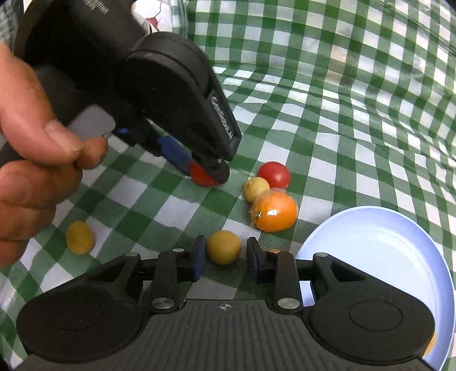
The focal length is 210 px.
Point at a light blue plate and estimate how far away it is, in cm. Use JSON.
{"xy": [385, 243], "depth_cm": 16.5}
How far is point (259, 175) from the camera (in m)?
0.226
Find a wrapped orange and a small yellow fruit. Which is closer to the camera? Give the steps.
Wrapped orange: pixel (274, 210), depth ~ 17.5 cm
Small yellow fruit: pixel (224, 247), depth ~ 13.4 cm
Depths: 13.4 < 17.5
Closer: small yellow fruit
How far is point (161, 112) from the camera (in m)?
0.106
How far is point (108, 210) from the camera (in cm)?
19.1
